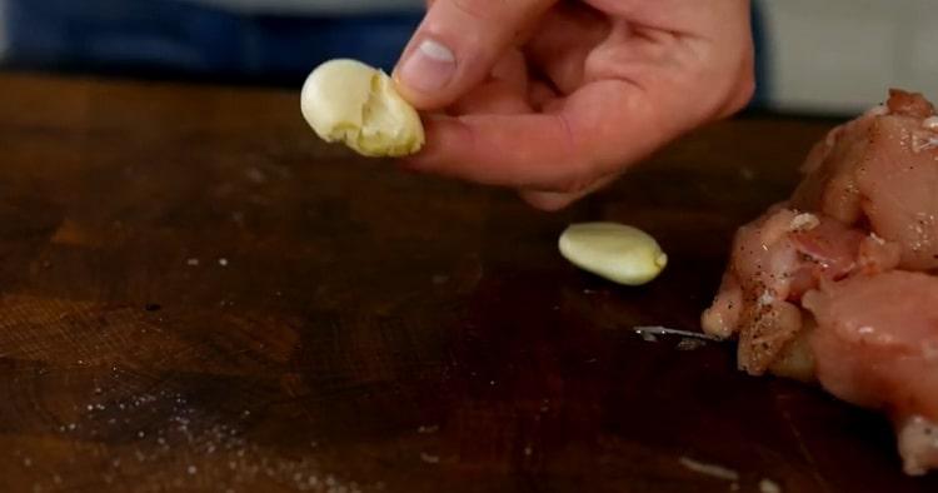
max dimension of the peeled garlic clove at pixel (360, 110) (inches): 1.1
the peeled garlic clove at pixel (360, 110) width, estimated (inches): 0.7
